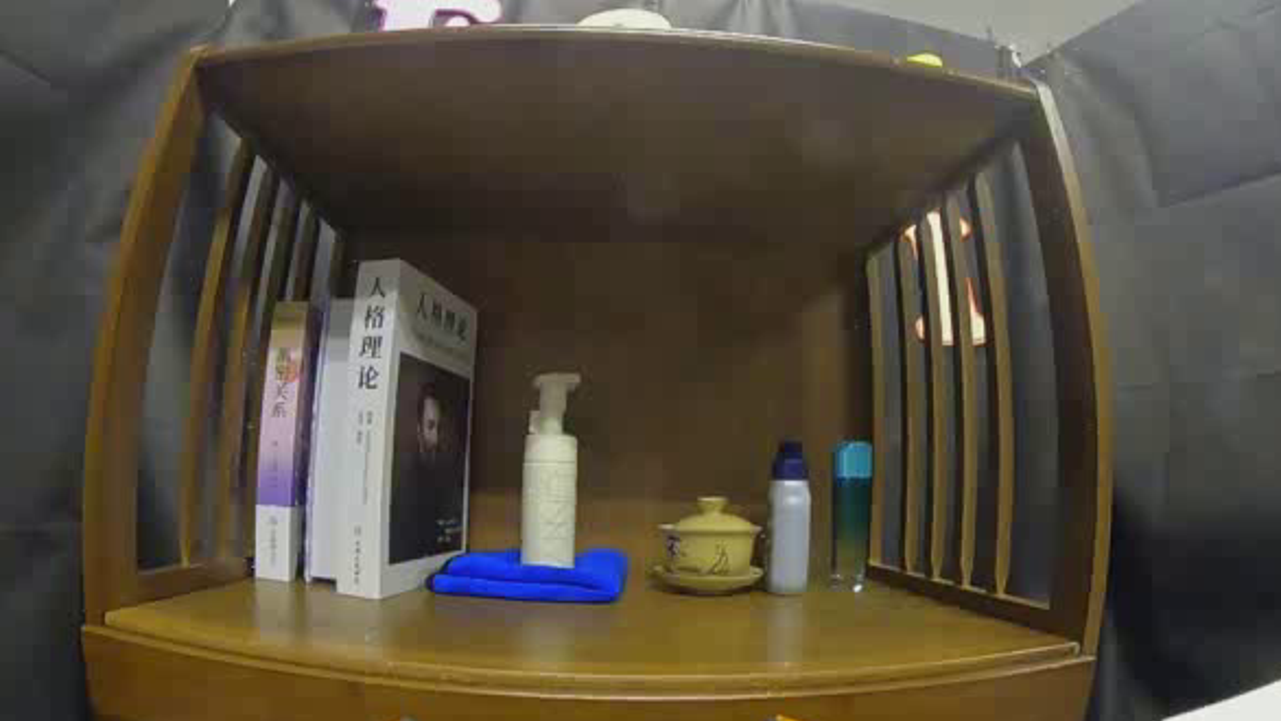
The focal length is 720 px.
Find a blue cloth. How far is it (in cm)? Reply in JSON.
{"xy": [482, 571], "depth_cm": 49.3}
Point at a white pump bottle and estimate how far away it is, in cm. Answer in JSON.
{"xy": [549, 446], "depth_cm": 56.4}
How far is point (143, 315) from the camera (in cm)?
32.9
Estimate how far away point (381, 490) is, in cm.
46.8
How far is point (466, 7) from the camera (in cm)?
117.6
